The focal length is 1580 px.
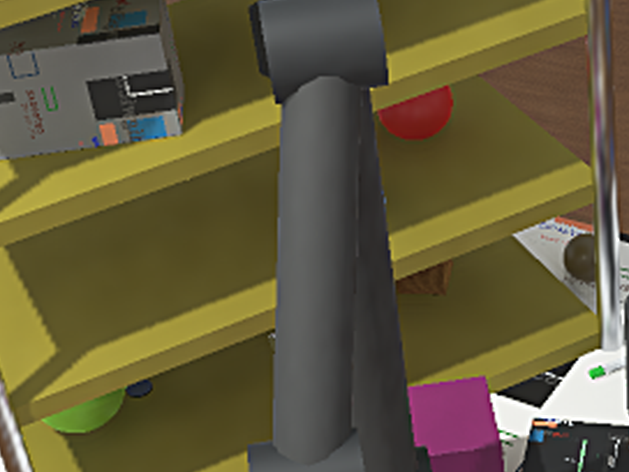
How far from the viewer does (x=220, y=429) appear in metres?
1.244

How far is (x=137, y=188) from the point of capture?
3.364 ft

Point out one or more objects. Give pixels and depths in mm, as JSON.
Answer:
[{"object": "box", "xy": [77, 77], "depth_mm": 1021}]

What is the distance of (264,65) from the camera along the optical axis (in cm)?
109.1

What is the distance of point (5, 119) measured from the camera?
1037mm

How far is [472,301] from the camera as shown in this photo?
1330mm

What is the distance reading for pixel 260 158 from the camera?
4.217 ft

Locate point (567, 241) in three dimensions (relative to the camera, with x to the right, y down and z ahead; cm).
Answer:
(22.5, 0.5, 140.9)

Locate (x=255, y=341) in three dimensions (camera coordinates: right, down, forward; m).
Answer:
(-0.050, 0.089, 1.327)

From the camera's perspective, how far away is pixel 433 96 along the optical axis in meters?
1.241

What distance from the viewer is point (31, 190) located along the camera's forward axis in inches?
40.16
